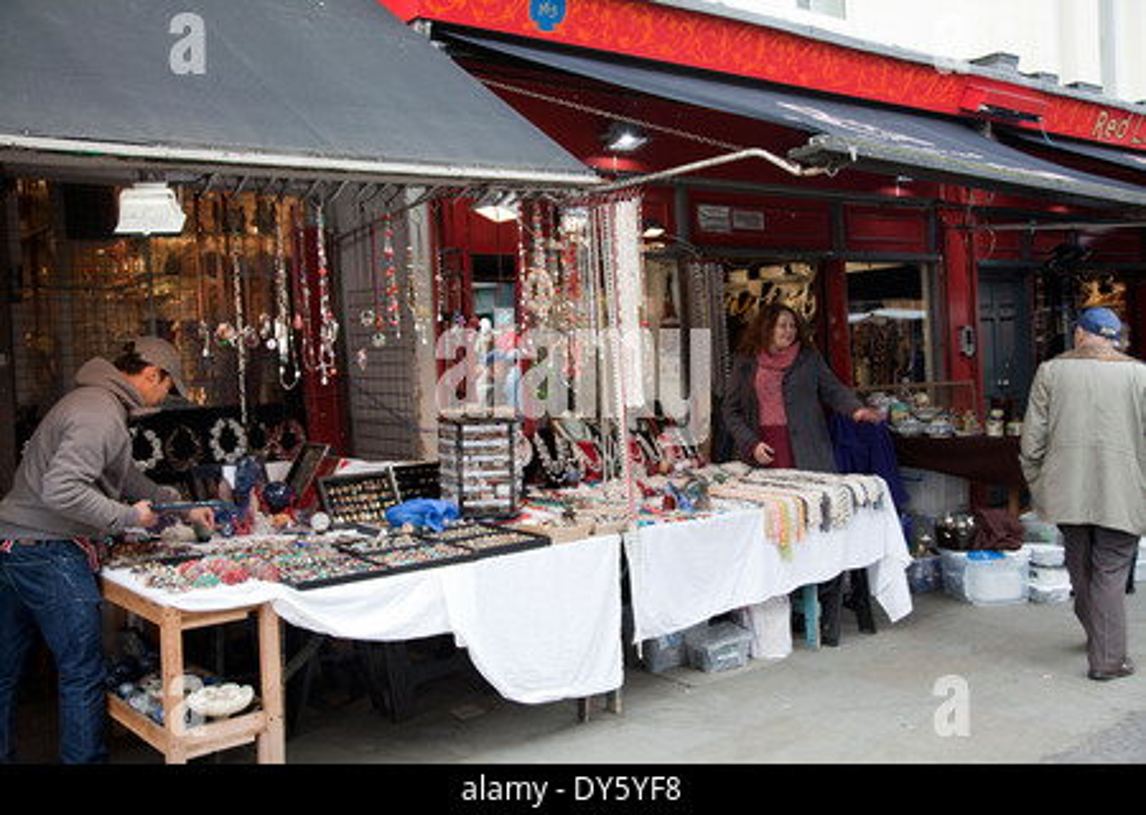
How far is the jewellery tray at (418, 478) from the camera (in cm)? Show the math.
Opposite edges: (392, 479), (440, 479)
Actual size ≈ 22.9 cm
Size in pixels = 440 - 392 = 48 px
Focal length ≈ 1020 px
Distance from the camera = focal length · actual size / size in pixels = 1020 · 22.9 / 48 = 486.6 cm
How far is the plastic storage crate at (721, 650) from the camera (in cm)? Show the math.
Opposite edges: (685, 647), (751, 647)
Actual size ≈ 33.5 cm
Size in pixels = 751 - 685 = 66 px
Distance from the camera = focal length · actual size / size in pixels = 1020 · 33.5 / 66 = 517.7 cm
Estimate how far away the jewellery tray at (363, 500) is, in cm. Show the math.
Opposite edges: (319, 497), (398, 497)
Actual size ≈ 36.4 cm
Size in pixels = 398 - 319 = 79 px
Distance from the camera = focal length · actual size / size in pixels = 1020 · 36.4 / 79 = 470.0 cm
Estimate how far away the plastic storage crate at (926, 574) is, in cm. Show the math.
Opposite edges: (924, 556), (924, 593)
Actual size ≈ 24.8 cm
Size in pixels = 593 - 556 = 37 px
Distance from the camera = focal length · actual size / size in pixels = 1020 · 24.8 / 37 = 683.7 cm
